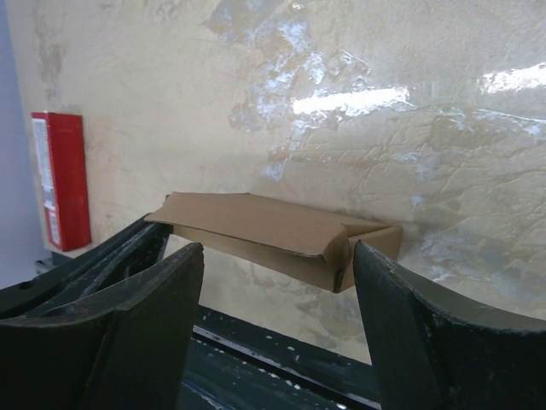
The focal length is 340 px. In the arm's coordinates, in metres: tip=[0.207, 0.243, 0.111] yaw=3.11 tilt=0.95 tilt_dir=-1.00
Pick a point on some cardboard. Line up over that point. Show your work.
Cardboard: pixel (304, 243)
Going straight down, the gripper lands at: (291, 245)
Gap right in the picture ≈ 0.005 m
Gap up in the picture ≈ 0.001 m
Picture right, in the arm's axes = (cos(yaw), sin(yaw)) = (cos(3.11), sin(3.11)) = (-1.000, 0.032)
Picture up, in the arm's axes = (-sin(yaw), cos(yaw)) = (-0.032, -1.000)
Move = gap right × picture right + gap up × picture up = 0.005 × (-1.000, 0.032) + 0.001 × (-0.032, -1.000) = (-0.005, -0.001) m
Goal = tip + move = (0.207, 0.243) + (-0.005, -0.001) = (0.202, 0.242) m
Length of the move = √((-0.005)² + (-0.001)²) = 0.005 m
Lined up before moving (within 0.02 m)? 0.005 < 0.02, so yes
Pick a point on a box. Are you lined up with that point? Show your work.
Box: pixel (57, 131)
Going straight down, the gripper lands at: (291, 245)
Gap right in the picture ≈ -0.405 m
Gap up in the picture ≈ 0.078 m
Picture right, in the arm's axes = (cos(yaw), sin(yaw)) = (cos(3.11), sin(3.11)) = (-1.000, 0.032)
Picture up, in the arm's axes = (-sin(yaw), cos(yaw)) = (-0.032, -1.000)
Move = gap right × picture right + gap up × picture up = -0.405 × (-1.000, 0.032) + 0.078 × (-0.032, -1.000) = (0.403, -0.091) m
Goal = tip + move = (0.207, 0.243) + (0.403, -0.091) = (0.610, 0.152) m
Length of the move = √(0.403² + (-0.091)²) = 0.413 m
Lined up (within 0.02 m)? 0.413 ≥ 0.02, so no
